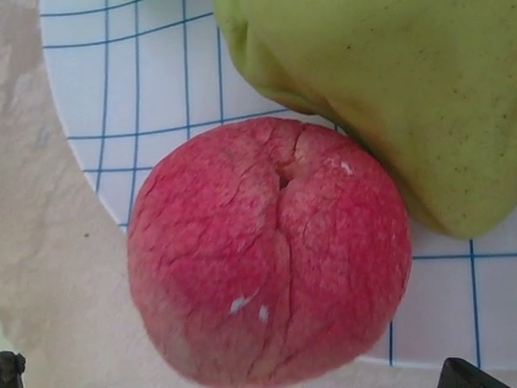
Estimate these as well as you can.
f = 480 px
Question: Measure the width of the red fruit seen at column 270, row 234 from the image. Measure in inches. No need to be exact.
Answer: 2 inches

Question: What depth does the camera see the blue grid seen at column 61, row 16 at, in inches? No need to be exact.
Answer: 7 inches

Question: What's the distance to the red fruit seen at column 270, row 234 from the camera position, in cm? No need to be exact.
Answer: 8 centimetres

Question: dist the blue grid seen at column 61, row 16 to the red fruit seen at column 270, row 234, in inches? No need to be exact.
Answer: 5 inches

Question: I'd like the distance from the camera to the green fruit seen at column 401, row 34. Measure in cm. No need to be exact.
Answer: 7 centimetres

